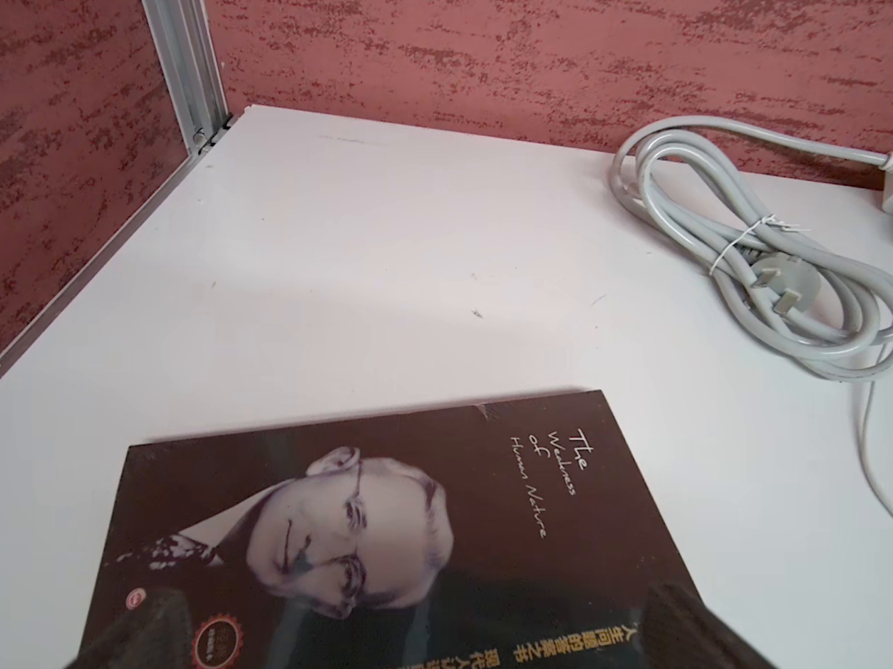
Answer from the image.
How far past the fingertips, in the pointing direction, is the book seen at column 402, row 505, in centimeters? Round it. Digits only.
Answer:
8
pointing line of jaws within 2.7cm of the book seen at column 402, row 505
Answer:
no
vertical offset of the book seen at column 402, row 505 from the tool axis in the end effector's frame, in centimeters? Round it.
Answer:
down by 5
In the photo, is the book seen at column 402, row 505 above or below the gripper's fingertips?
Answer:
above
